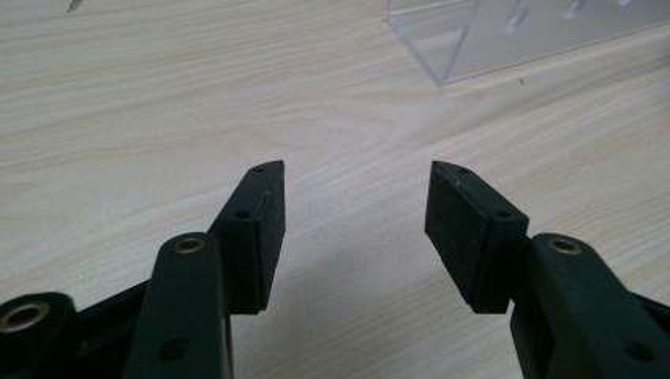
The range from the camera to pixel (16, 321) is 2.1 in.
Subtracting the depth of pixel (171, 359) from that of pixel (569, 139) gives 4.9 in.
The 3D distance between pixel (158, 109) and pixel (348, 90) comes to 3.7 in.
